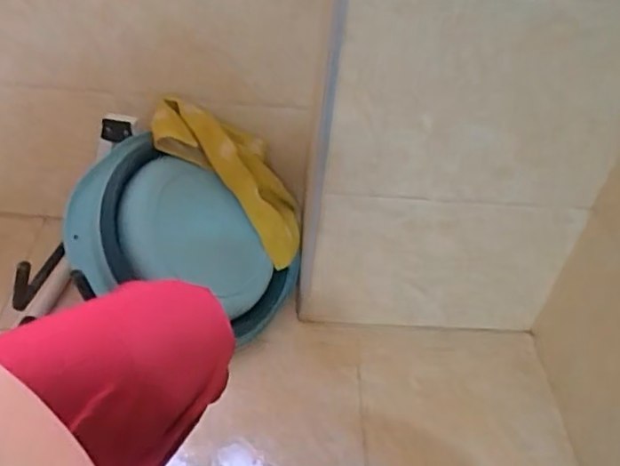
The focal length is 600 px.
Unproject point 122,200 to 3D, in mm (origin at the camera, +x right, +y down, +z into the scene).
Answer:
(-286, -49, 908)

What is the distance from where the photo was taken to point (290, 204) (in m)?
1.03

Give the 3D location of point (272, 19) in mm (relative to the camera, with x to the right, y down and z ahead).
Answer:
(-59, -336, 941)

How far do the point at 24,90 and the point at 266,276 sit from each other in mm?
505

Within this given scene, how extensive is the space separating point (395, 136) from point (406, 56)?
0.12 metres

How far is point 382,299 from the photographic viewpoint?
1.02 m

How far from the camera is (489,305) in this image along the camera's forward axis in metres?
1.01

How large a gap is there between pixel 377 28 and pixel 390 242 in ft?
1.14

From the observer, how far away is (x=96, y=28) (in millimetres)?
926

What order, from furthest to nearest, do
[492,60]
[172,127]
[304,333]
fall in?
1. [304,333]
2. [172,127]
3. [492,60]

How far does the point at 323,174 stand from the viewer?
87.1 centimetres

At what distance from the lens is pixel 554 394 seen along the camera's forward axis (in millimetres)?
957

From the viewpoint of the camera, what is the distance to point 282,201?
1020 mm

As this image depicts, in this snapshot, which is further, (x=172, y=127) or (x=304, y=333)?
(x=304, y=333)

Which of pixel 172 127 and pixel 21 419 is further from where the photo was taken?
pixel 172 127

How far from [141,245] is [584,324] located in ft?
2.21

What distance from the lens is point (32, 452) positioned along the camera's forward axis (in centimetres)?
28.9

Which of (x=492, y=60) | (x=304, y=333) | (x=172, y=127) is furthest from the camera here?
(x=304, y=333)

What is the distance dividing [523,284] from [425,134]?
0.33 m

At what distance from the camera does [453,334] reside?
1031mm

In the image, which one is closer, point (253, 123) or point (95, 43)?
point (95, 43)

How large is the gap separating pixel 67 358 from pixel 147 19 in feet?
2.11

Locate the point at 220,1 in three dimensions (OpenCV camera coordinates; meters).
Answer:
(-0.138, -0.357, 0.923)
